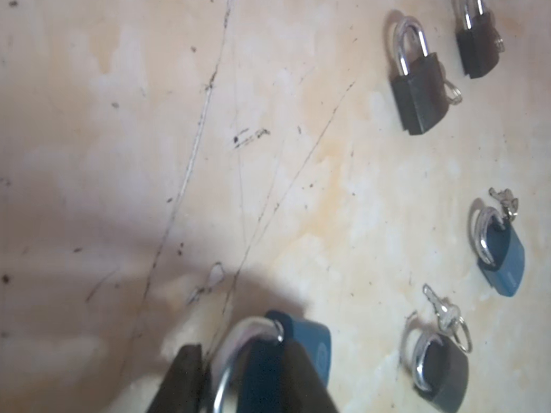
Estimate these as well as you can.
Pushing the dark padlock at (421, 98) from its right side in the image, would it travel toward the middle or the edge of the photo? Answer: the middle
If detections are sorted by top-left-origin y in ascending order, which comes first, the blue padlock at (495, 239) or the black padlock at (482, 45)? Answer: the black padlock
